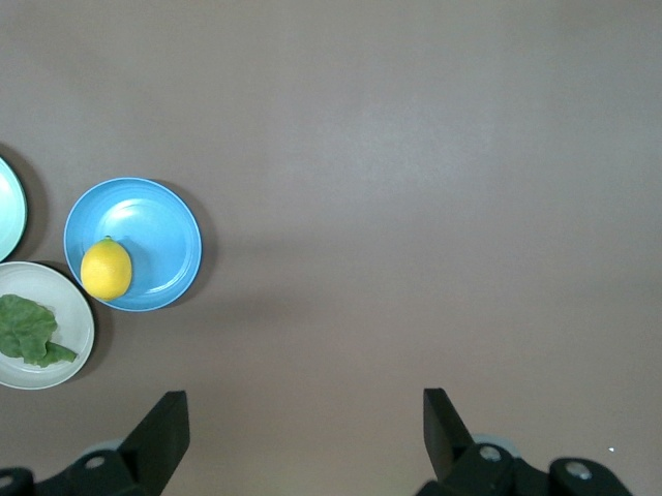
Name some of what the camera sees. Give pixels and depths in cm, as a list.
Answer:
- lettuce (26, 330): 60.2 cm
- blue plate (155, 222): 60.1 cm

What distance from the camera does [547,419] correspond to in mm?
665

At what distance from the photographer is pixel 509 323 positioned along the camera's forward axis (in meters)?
0.642

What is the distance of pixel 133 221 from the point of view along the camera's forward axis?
1.969 ft

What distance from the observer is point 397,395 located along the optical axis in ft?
2.147

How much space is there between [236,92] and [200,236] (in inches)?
8.60

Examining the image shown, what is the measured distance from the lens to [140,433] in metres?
0.117

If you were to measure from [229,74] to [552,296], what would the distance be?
0.605 m

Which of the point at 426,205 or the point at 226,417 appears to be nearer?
the point at 426,205

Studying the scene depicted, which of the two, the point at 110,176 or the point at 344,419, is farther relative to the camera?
the point at 344,419

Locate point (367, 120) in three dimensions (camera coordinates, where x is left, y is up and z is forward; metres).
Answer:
(-0.051, 0.193, 0.595)

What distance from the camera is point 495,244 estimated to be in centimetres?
62.4

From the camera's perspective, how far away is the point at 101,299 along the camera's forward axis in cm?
57.5

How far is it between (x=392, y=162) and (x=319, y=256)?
0.595ft

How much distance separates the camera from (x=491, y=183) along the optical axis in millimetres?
611

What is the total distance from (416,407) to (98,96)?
2.260ft

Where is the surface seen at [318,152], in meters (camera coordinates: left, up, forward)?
(0.023, 0.146, 0.600)
